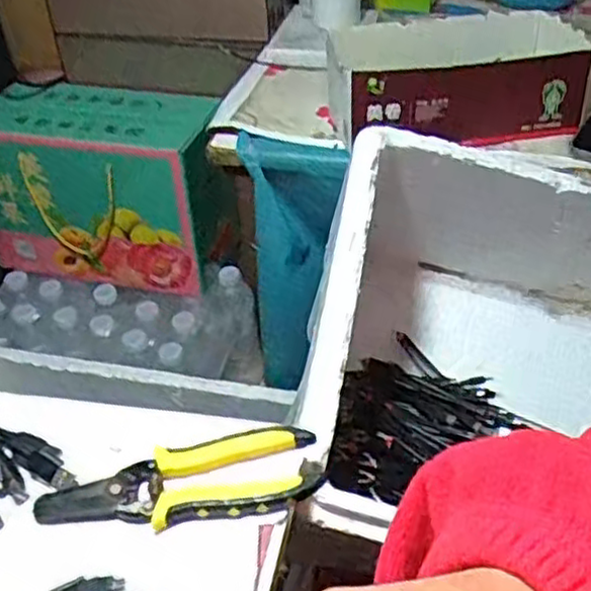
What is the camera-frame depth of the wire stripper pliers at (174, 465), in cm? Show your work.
Edge pixels: (33, 515), (320, 465)
True size across the line of sight: about 18.1 cm
Size in the image = sqrt((320 - 33)^2 + (515 - 465)^2) = 291 px
Focal length: about 730 px
Distance from the camera = focal length * true size / size in the image = 730 * 18.1 / 291 = 45.4 cm
